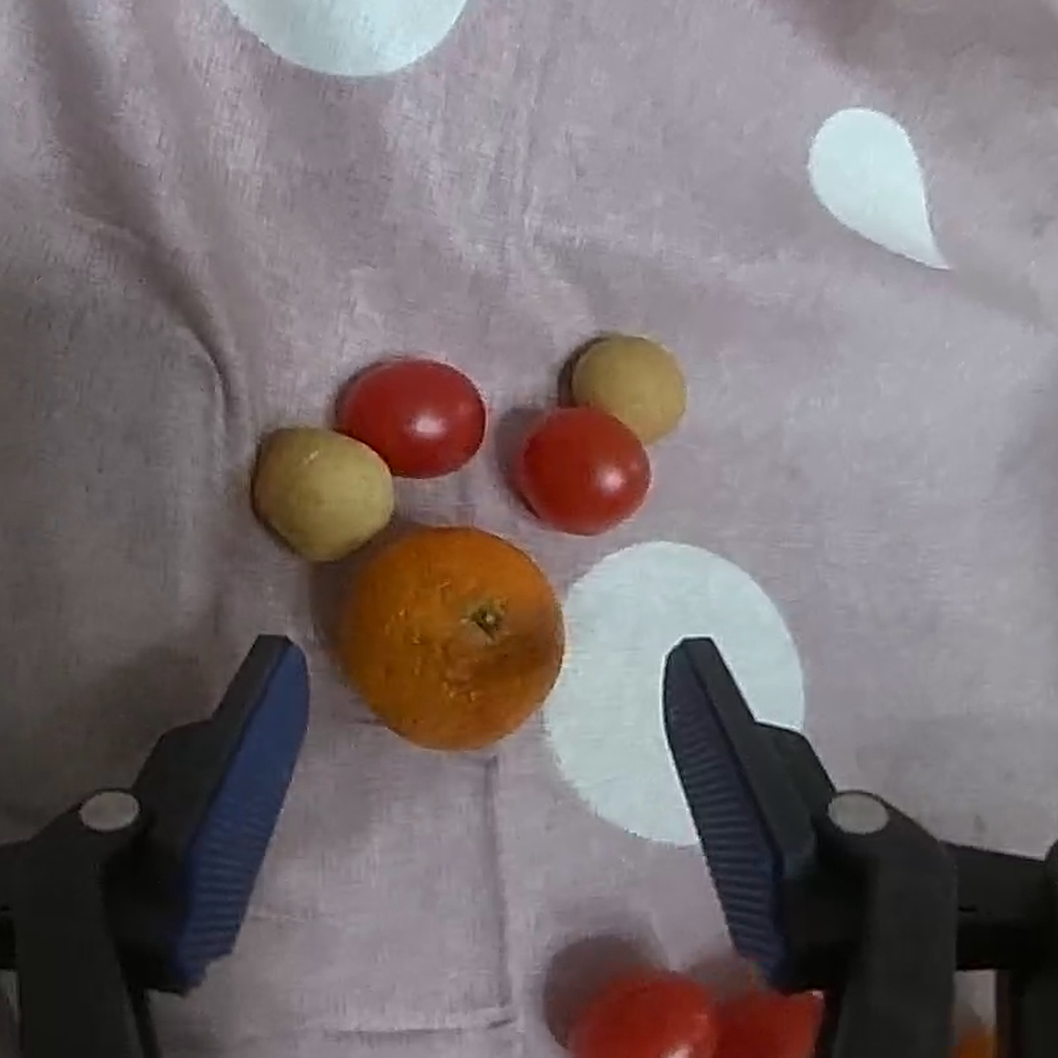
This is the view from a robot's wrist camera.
The estimated width of the orange at (453, 637) is 4.1cm.
Of the two, the pink dotted cloth at (363, 184) and the orange at (453, 637), the one nearest the camera is the orange.
